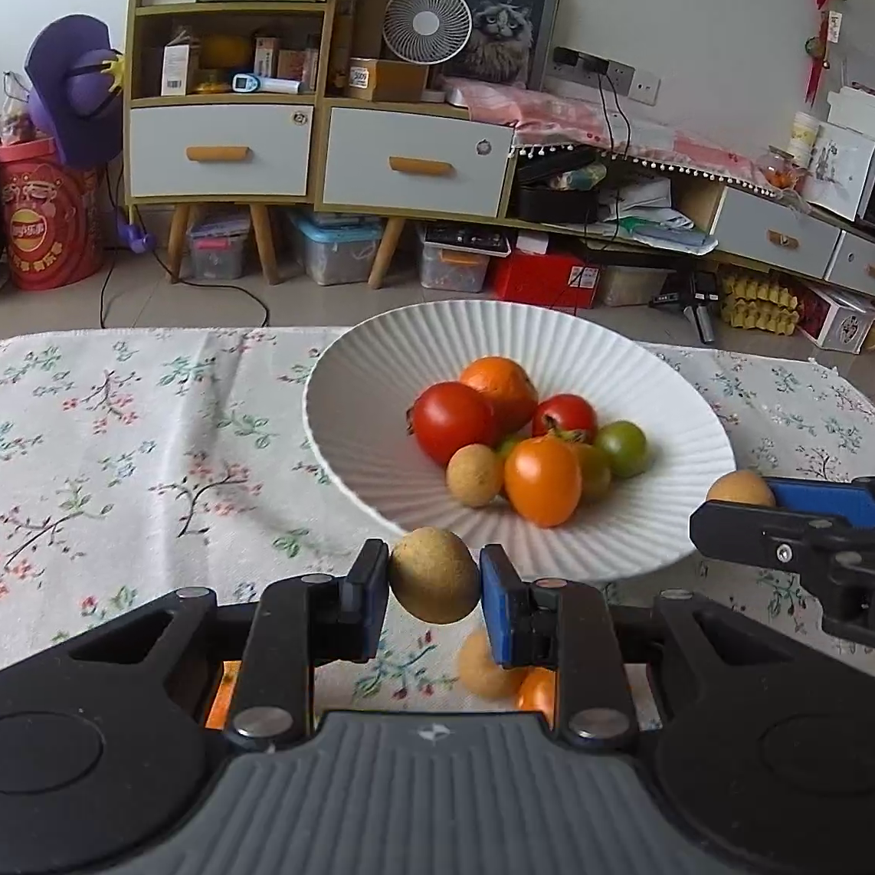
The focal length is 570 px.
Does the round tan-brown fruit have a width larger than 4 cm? No
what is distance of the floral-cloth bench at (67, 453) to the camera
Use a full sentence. Measured from the camera, the floral-cloth bench is 25.4 cm away.
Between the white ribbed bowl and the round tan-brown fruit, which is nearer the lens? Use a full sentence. Of the two, the round tan-brown fruit and the white ribbed bowl, the one nearest the camera is the round tan-brown fruit.
